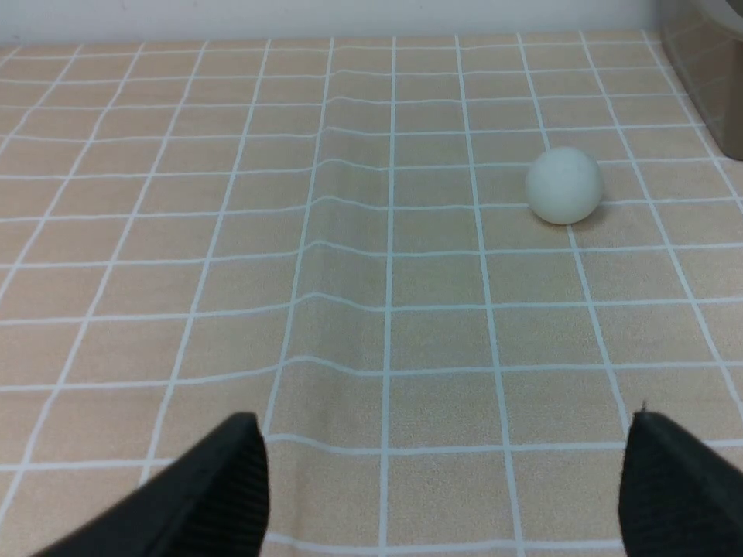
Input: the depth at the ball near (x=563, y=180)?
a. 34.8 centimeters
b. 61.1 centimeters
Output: a. 34.8 centimeters
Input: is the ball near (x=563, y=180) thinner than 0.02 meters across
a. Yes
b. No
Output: b. No
